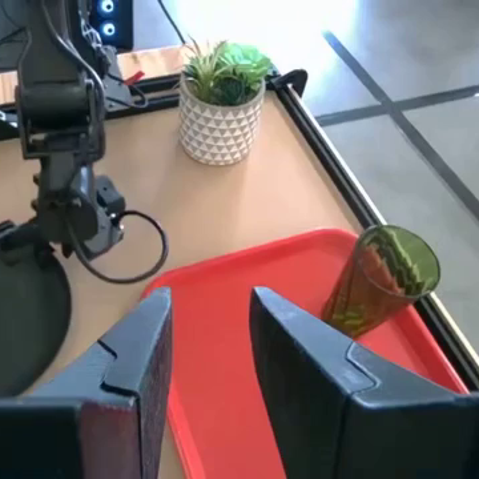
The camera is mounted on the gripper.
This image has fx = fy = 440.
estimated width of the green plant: 11 cm
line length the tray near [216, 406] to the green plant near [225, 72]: 46 cm
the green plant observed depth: 63 cm
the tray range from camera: 52 cm
